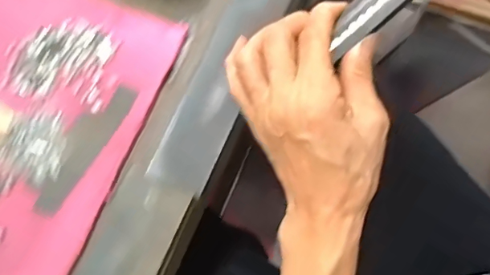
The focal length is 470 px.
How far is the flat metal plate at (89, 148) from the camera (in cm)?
39.0
